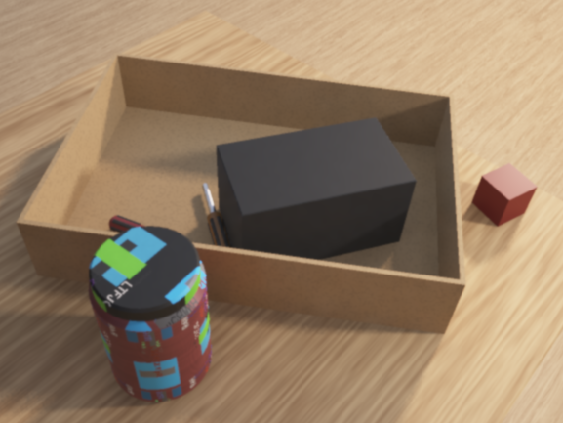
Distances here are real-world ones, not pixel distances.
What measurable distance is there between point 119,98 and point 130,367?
0.371m

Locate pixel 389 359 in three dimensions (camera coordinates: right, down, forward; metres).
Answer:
(0.094, 0.129, 0.548)

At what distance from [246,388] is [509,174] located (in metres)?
0.352

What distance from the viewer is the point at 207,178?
2.254 ft

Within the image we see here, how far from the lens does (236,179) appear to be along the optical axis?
563mm

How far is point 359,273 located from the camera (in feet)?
1.712

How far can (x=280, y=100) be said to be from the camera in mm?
723

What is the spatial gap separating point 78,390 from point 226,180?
0.712ft

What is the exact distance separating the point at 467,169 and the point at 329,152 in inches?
8.29

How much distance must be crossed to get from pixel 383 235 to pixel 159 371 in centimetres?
26.0

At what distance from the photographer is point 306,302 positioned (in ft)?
1.846

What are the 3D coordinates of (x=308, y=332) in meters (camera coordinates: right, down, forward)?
(0.024, 0.108, 0.564)

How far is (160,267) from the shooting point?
1.454 ft

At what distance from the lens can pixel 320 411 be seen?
0.513m

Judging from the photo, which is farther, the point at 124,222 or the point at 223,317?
the point at 124,222

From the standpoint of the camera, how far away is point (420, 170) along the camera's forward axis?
0.710m

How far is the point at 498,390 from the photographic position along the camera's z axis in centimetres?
53.3

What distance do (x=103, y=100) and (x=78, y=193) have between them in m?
0.110

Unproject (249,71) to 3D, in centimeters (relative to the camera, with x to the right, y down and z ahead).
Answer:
(-3.6, -15.5, 70.1)

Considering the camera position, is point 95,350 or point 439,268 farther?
point 439,268
